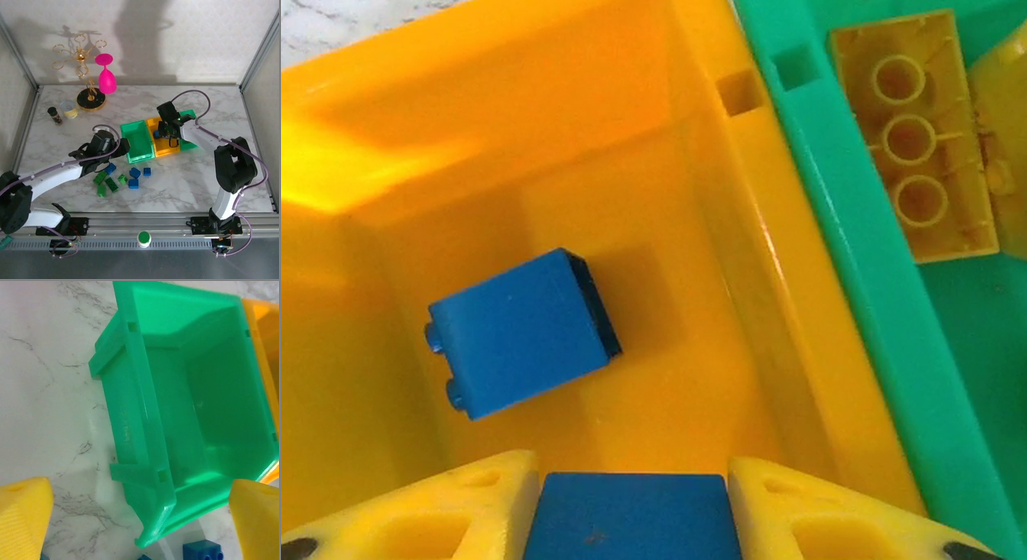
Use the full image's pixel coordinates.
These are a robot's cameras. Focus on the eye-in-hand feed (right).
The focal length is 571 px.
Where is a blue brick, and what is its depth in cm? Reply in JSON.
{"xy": [630, 552], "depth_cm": 7.4}
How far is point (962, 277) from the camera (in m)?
0.16
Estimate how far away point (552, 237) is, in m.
0.17
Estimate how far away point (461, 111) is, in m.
0.13
